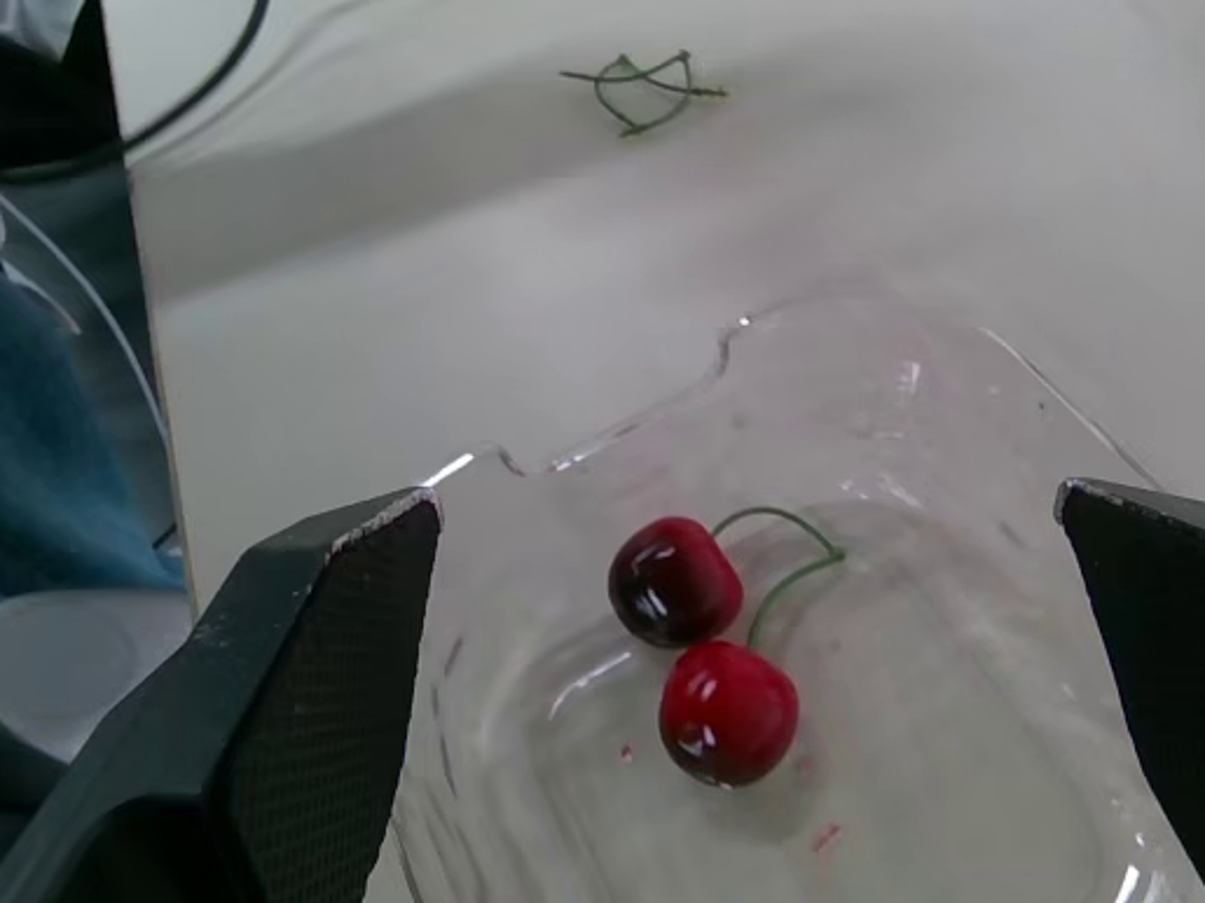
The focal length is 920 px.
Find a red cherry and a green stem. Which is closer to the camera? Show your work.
Red cherry: at (728, 707), depth ≈ 20.4 cm
Green stem: at (754, 511), depth ≈ 24.9 cm
Compare the depths: 20.4 < 24.9
Closer: red cherry
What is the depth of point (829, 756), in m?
0.217
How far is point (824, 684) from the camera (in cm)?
22.6
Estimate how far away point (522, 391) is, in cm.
28.2
